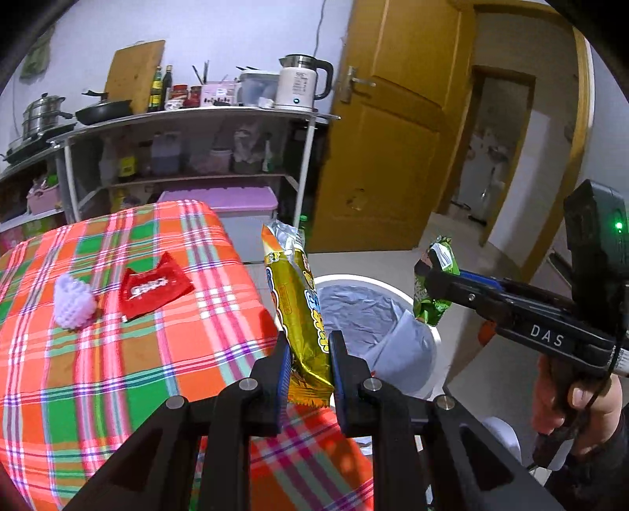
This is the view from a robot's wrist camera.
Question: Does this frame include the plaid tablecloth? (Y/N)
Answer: Y

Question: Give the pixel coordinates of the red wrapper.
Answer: (x=154, y=289)

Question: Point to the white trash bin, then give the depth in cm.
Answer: (x=426, y=378), 27 cm

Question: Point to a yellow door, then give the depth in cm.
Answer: (x=392, y=129), 98 cm

